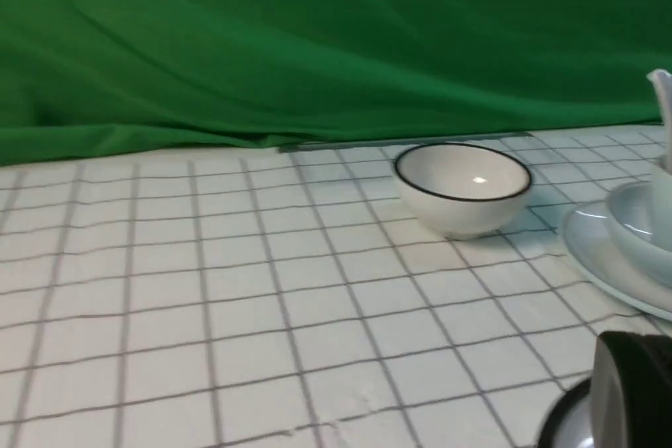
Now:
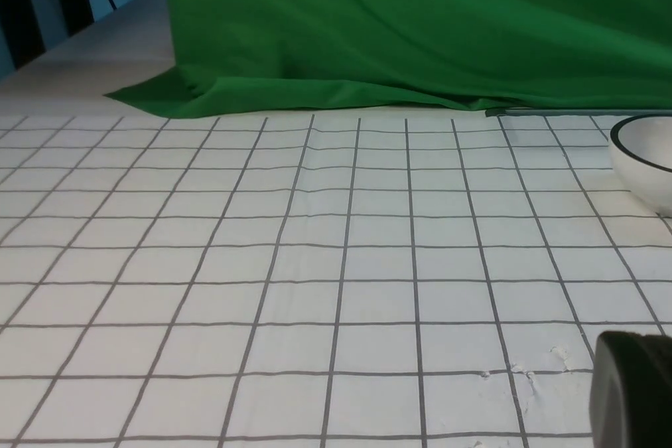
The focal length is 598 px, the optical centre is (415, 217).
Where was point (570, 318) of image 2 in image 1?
[372, 356]
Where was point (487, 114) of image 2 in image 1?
[279, 151]
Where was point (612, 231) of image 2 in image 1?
[407, 259]
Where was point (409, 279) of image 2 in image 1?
[202, 340]
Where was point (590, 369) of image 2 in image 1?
[394, 405]
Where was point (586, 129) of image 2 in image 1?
[377, 160]
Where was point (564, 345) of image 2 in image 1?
[368, 385]
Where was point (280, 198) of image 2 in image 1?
[42, 266]
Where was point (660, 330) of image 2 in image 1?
[455, 352]
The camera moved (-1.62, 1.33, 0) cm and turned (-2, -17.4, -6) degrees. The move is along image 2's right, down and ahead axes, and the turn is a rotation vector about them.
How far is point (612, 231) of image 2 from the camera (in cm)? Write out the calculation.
In image 1: (407, 259)
Lens distortion: small
Corrected for the turn = (407, 259) rotated by (2, 17.4, 6) degrees = (590, 248)
Disparity in x = 590 - 612 = -22 px
Pixels from centre = 590 - 415 = 175 px
Depth = (focal length × move right - pixels from centre × move ahead) / disparity = (598 × (-1.62) - 175 × 0) / (-22) = (-968.76 - 0) / (-22) = -968.76 / (-22) = 44.0 cm
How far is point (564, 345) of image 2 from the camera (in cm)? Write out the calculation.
In image 1: (368, 385)
Lens distortion: small
Corrected for the turn = (368, 385) rotated by (2, 17.4, 6) degrees = (535, 369)
Disparity in x = 535 - 564 = -29 px
Pixels from centre = 535 - 415 = 120 px
Depth = (focal length × move right - pixels from centre × move ahead) / disparity = (598 × (-1.62) - 120 × 0) / (-29) = (-968.76 - 0) / (-29) = -968.76 / (-29) = 33.4 cm
